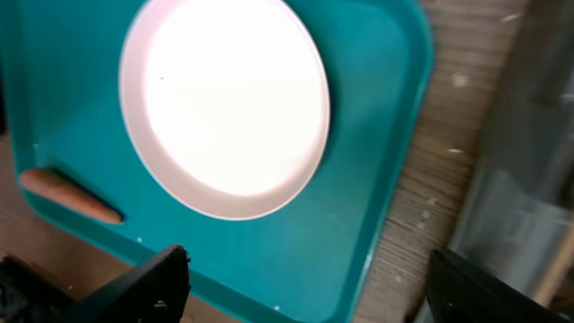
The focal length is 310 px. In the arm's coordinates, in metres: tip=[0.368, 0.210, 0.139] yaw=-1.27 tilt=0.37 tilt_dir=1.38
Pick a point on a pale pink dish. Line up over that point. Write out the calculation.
Pale pink dish: at (224, 87)
Where the gripper would land: (371, 148)
Offset right in the picture ≈ -0.119 m
Offset up in the picture ≈ 0.040 m
Picture right, in the arm's axes = (cos(yaw), sin(yaw)) = (cos(-1.27), sin(-1.27)) = (0.296, -0.955)
Picture up, in the arm's axes = (-sin(yaw), cos(yaw)) = (0.955, 0.296)
Move = offset right × picture right + offset up × picture up = -0.119 × (0.296, -0.955) + 0.040 × (0.955, 0.296) = (0.003, 0.125) m
New position = tip + move = (0.368, 0.210) + (0.003, 0.125) = (0.371, 0.335) m
Distance to move = √(0.003² + 0.125²) = 0.125 m
Lined up before the move (within 0.02 m)? 0.125 ≥ 0.02, so no
